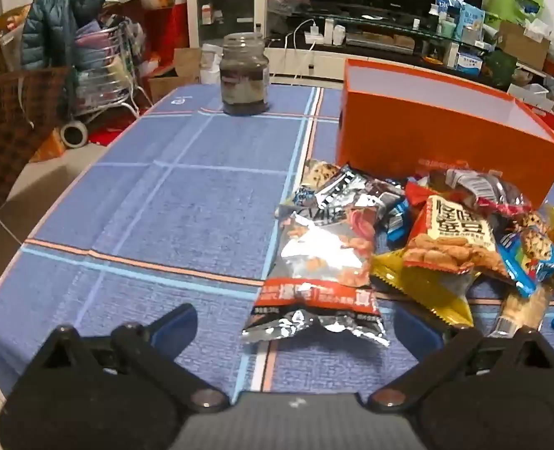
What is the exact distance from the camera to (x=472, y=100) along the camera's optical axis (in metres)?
0.379

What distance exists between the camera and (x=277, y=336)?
0.630 feet

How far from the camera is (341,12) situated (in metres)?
1.379

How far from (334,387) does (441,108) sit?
0.267 metres

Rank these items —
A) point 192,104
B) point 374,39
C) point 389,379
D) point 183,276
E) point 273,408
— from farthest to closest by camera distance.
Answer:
point 374,39
point 192,104
point 183,276
point 389,379
point 273,408

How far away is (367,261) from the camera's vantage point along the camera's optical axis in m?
0.198

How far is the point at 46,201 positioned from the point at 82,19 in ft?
2.611

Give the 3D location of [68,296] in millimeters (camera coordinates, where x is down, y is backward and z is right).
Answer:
(63, -230, -191)

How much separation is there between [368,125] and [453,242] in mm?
158

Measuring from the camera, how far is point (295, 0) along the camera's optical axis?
4.435 feet

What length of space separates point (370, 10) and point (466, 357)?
185.6 centimetres

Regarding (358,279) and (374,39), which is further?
(374,39)

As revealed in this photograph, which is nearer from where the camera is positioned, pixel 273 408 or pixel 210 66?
pixel 273 408

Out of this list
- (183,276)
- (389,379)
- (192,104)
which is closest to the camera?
(389,379)

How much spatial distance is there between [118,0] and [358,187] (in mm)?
1577

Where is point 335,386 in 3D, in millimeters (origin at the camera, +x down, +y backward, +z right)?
(106, -181, 37)

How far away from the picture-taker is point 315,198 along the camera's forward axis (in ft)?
0.907

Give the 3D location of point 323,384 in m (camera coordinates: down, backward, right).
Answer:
(0.105, -0.183, 0.029)

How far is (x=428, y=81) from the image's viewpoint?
0.383 metres

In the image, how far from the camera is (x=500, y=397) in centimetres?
4.6

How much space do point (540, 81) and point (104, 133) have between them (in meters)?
2.403

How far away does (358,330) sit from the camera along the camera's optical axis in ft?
0.597

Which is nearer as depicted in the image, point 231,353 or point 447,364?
point 447,364
